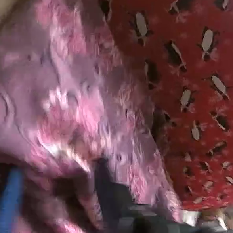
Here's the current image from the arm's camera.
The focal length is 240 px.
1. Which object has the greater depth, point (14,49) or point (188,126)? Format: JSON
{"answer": "point (188,126)"}
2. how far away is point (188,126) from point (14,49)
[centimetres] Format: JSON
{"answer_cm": 39.2}
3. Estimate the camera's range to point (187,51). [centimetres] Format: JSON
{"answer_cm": 35.1}
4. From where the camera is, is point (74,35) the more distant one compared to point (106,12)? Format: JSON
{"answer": false}
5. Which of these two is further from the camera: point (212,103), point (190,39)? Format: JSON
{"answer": "point (212,103)"}
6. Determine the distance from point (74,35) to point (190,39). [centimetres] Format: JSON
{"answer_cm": 22.0}
